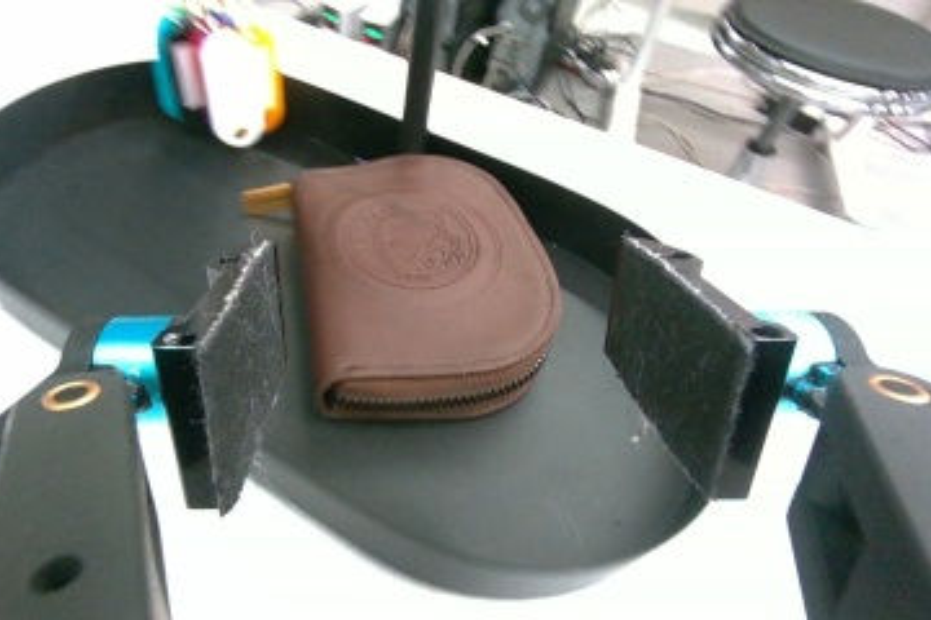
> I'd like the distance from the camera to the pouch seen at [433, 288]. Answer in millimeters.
183
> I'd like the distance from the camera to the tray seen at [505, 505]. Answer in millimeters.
167
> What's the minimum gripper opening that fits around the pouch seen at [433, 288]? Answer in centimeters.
8.3
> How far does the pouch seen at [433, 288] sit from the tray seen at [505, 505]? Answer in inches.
2.8
